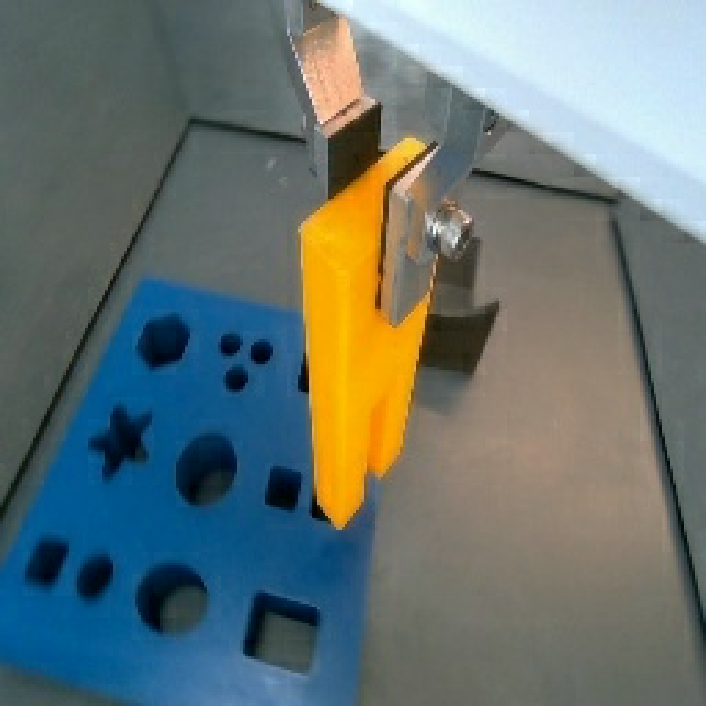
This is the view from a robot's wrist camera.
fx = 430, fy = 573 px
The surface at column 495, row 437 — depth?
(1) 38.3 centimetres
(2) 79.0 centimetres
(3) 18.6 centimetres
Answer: (1)
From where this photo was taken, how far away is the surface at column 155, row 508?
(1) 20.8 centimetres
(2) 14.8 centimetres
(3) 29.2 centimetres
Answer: (3)
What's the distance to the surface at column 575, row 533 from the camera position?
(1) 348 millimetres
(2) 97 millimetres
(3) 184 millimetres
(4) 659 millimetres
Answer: (1)
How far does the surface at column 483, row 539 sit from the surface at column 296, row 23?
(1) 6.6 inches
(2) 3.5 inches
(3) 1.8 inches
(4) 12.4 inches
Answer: (4)
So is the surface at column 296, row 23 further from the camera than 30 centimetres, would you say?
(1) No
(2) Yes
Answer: (1)
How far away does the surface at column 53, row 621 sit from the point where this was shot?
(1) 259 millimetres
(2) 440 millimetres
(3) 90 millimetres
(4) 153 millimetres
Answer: (1)
